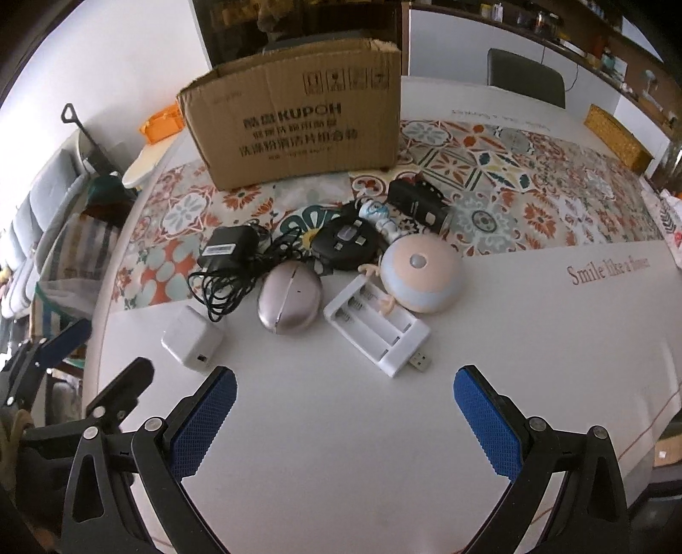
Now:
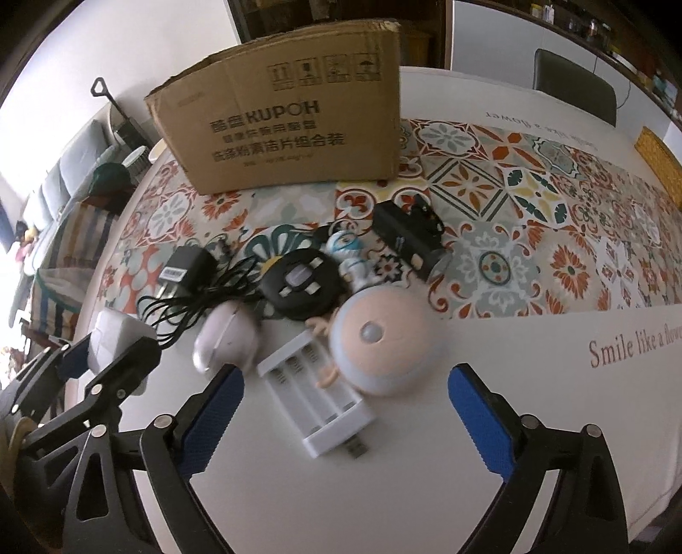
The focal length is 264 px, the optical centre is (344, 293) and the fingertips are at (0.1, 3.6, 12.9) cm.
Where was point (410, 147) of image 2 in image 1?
[399, 142]
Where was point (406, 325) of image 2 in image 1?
[440, 254]
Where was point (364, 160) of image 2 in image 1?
[371, 152]
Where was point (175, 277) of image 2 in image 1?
[224, 251]
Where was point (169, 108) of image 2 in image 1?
[204, 104]
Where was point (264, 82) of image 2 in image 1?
[297, 87]
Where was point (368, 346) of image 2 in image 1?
[419, 270]
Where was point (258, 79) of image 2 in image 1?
[293, 83]
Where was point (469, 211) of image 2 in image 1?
[456, 185]
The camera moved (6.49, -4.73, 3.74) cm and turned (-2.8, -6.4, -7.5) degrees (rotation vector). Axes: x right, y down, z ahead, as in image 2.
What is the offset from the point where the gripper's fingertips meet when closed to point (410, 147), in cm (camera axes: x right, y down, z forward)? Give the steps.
Match in image 1: (399, 142)
Lens distortion: too large to triangulate
Depth ≈ 26.9 cm
Right of the camera ≈ 7.7 cm
Down from the camera ≈ -17.2 cm
From the fingertips = (right, down, depth) − fingertips = (7.7, -17.2, 26.9) − (0.1, 3.6, 12.9) = (7.6, -20.8, 14.0) cm
Is that point where the fingertips would close? no
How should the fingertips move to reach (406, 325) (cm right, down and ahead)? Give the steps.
Match in image 1: (440, 254)
Lens distortion: too large to triangulate
Depth ≈ 14.8 cm
Right of the camera = (x − centre x) × depth / focal length = (406 − 344) × 14.8 / 264 = 3.5 cm
Down from the camera = (y − centre y) × depth / focal length = (325 − 293) × 14.8 / 264 = 1.8 cm
From the fingertips = (right, down, depth) − fingertips = (3.5, 1.8, 14.8) − (0.1, 3.6, 12.9) = (3.4, -1.8, 1.9) cm
Is that point where the fingertips would close? no
